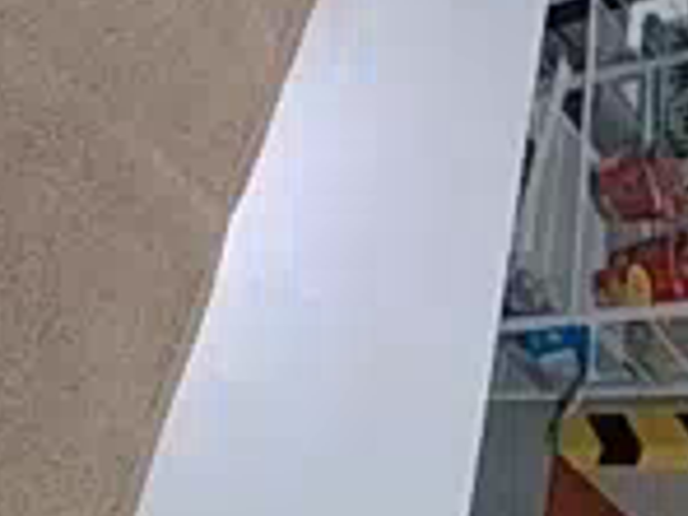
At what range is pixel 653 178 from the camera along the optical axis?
174.5 cm

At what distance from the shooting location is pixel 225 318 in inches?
14.97

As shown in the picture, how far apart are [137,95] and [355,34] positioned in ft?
0.50

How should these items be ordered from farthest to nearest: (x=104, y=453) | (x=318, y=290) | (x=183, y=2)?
(x=318, y=290) > (x=183, y=2) > (x=104, y=453)

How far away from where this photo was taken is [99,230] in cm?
33.5

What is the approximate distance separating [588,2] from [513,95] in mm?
1548

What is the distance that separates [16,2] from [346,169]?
18.1cm

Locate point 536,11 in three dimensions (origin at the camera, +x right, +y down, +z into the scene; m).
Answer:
(0.114, -0.152, 0.650)

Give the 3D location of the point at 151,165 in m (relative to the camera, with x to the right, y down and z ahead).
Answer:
(-0.070, -0.033, 0.359)

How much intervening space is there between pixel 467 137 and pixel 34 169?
11.29 inches

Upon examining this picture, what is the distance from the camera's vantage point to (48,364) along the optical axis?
1.018ft

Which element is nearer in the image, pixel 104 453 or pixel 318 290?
pixel 104 453

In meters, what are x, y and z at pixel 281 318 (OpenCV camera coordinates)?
(-0.026, 0.024, 0.406)

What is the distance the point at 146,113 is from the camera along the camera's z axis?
1.186 ft

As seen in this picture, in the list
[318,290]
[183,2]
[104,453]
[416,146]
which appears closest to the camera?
[104,453]

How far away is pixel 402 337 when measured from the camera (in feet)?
1.55

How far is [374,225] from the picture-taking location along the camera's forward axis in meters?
0.47

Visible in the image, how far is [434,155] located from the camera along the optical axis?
0.52 meters

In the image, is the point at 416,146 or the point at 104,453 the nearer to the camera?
the point at 104,453

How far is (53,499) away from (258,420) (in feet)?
0.33

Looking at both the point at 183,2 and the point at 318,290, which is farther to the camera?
the point at 318,290

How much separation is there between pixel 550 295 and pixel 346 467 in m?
1.68

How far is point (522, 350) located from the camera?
1793 mm
